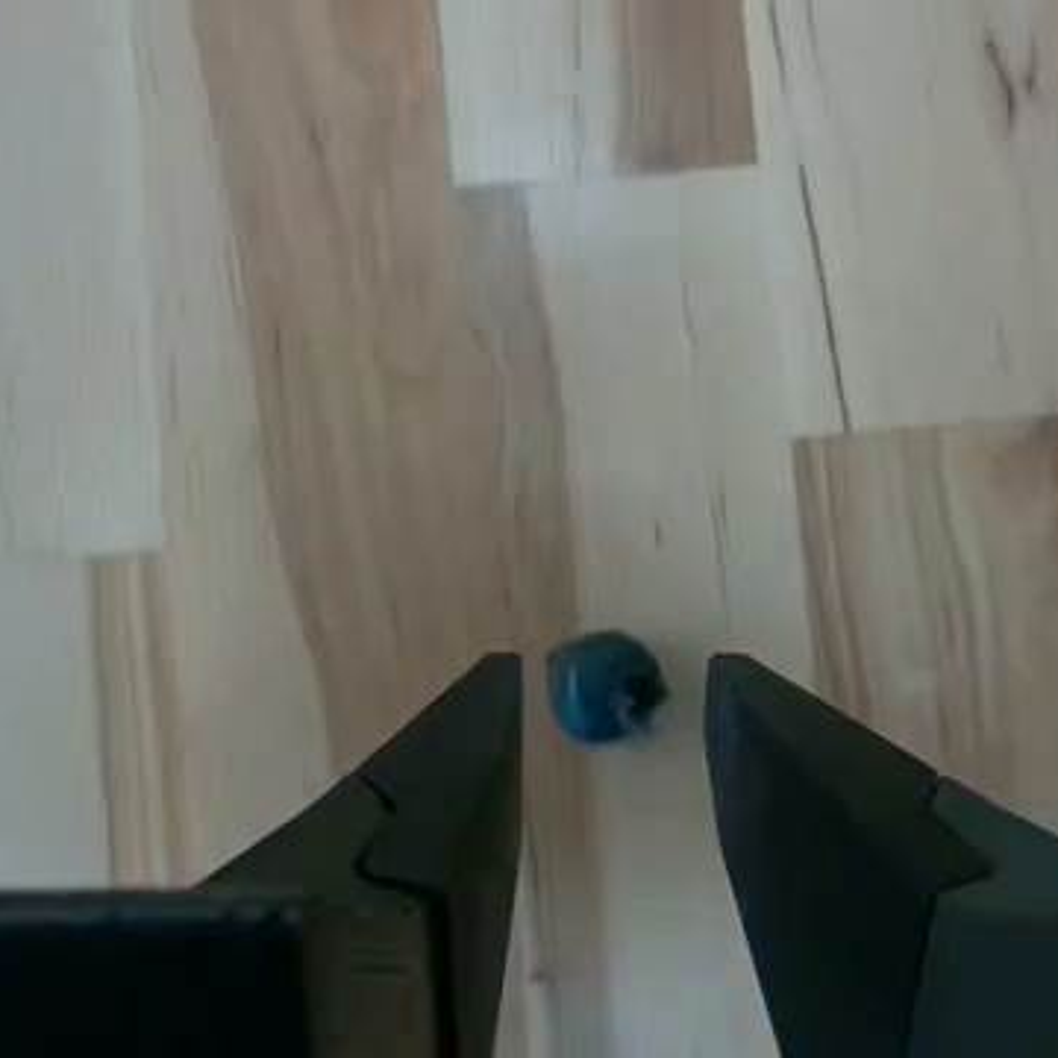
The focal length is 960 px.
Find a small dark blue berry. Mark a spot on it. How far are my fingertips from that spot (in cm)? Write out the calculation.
Where the fingertips would meet: pixel (633, 705), depth ≈ 11.0 cm
Small dark blue berry: pixel (606, 689), depth ≈ 12.3 cm
Ahead = object depth - fingertip depth = 12.3 - 11.0 = 1.3 cm
Right of the fingertips ≈ -0.2 cm
Down from the fingertips ≈ 0.0 cm
Total distance = √(ahead² + right² + down²) = √(1.3² + (-0.2)² + 0.0²) = 1.3 cm
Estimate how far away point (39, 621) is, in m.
0.130
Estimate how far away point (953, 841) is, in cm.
6.4
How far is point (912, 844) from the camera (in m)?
0.064
